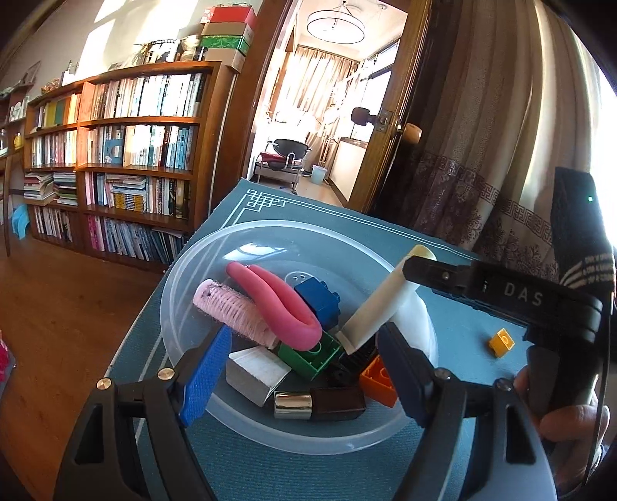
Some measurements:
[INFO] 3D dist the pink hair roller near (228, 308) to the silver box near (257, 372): 2.3 inches
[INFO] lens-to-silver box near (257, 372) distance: 4.6 inches
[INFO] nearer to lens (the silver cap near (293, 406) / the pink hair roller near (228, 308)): the silver cap
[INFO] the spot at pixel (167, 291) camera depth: 5.7 inches
